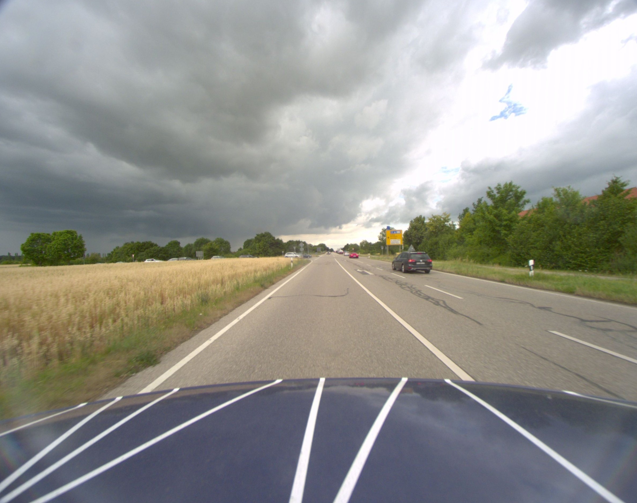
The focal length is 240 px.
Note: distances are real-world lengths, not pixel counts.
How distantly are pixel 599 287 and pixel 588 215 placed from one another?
9.85m

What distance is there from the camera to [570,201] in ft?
60.1

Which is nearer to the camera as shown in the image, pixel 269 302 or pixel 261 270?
pixel 269 302

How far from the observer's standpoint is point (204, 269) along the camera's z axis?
11.5 meters

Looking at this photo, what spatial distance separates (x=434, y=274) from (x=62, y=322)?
50.3 feet

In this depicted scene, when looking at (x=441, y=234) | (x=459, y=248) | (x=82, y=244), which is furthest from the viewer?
(x=82, y=244)

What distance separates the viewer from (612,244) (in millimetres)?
13955

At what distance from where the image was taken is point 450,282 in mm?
12394

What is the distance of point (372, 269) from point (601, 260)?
14179mm

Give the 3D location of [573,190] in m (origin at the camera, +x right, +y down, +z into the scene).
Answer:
(19.45, -4.61, 18.23)

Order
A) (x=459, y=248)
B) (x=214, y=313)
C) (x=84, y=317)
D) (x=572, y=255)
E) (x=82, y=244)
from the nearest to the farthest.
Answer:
(x=84, y=317) → (x=214, y=313) → (x=572, y=255) → (x=459, y=248) → (x=82, y=244)

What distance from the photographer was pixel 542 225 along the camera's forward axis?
18601 millimetres

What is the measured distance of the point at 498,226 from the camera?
75.8 ft

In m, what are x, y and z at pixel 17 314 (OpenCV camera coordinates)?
(-5.05, 1.06, 4.16)

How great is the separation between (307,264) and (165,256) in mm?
69129

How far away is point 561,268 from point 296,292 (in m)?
18.5

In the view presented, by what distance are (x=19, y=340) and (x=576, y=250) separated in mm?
23839

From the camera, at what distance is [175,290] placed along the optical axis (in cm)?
737

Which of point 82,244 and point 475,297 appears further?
point 82,244

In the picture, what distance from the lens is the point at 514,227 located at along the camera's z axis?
22515 millimetres

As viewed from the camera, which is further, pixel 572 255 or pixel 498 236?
pixel 498 236

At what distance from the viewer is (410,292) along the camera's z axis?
9686mm

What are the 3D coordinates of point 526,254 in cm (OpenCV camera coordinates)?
(1642, 27, 1881)
